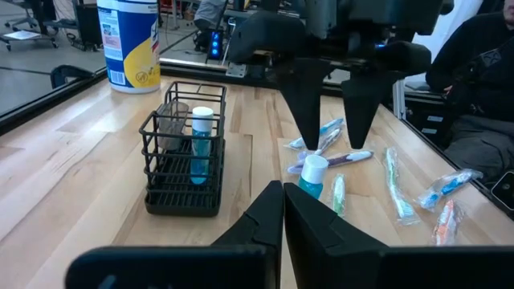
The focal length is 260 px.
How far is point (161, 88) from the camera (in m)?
0.653
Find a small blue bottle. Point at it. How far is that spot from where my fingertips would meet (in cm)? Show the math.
Where the fingertips would meet: at (283, 192), depth ≈ 11.0 cm
Small blue bottle: at (316, 164), depth ≈ 25.4 cm
Ahead = object depth - fingertip depth = 25.4 - 11.0 = 14.4 cm
Right of the fingertips ≈ 4.6 cm
Down from the fingertips ≈ -0.3 cm
Total distance = √(ahead² + right² + down²) = √(14.4² + 4.6² + (-0.3)²) = 15.1 cm
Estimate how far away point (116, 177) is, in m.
0.351
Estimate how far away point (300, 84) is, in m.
0.216
